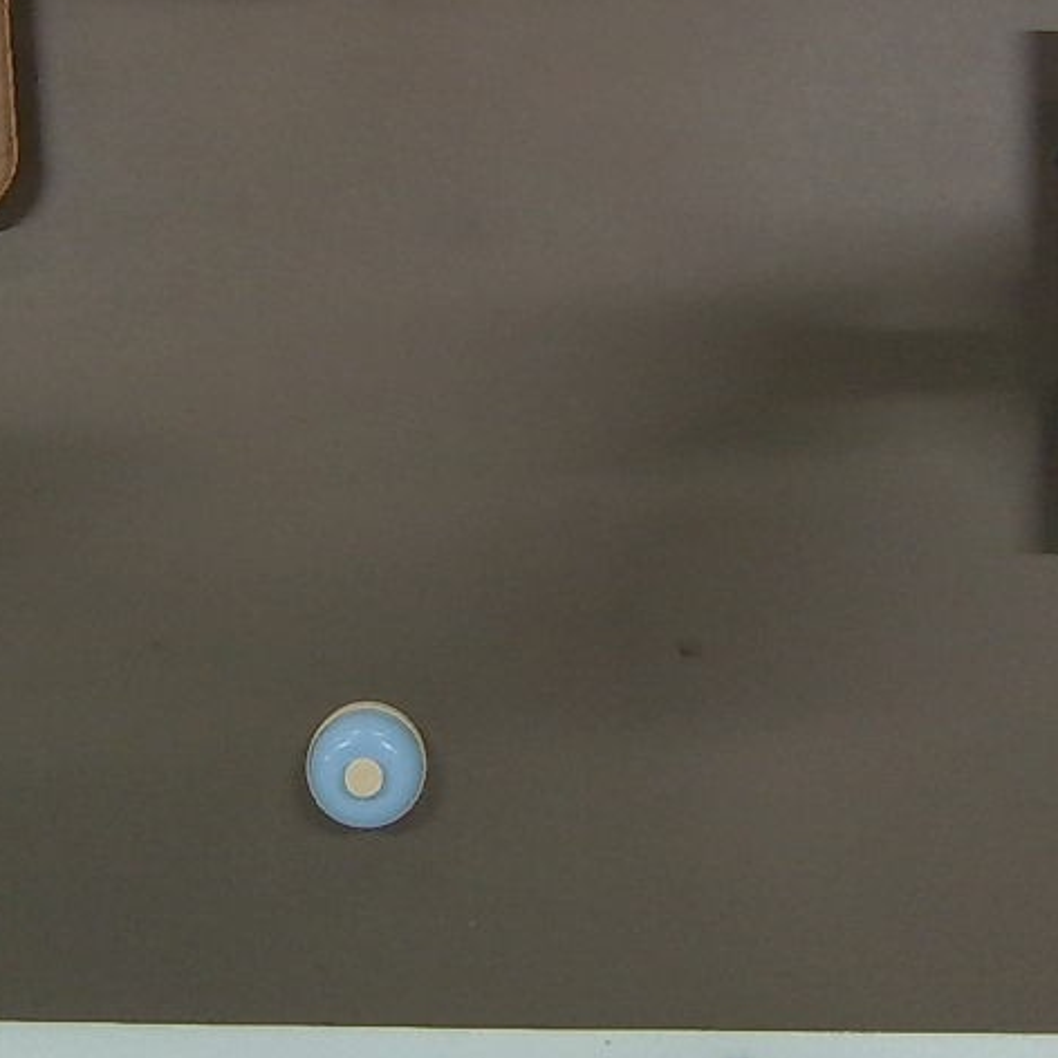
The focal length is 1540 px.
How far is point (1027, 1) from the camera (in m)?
0.872
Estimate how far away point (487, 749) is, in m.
0.835
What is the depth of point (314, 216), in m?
0.855
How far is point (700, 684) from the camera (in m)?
0.837
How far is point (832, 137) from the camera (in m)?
0.861
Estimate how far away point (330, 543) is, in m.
0.842
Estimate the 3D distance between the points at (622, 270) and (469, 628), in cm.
21.5
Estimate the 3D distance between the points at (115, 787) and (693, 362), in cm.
39.0
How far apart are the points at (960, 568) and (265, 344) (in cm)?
40.1
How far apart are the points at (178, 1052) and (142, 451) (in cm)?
31.8
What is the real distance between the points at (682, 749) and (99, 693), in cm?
31.9
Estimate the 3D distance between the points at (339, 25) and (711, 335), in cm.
27.1
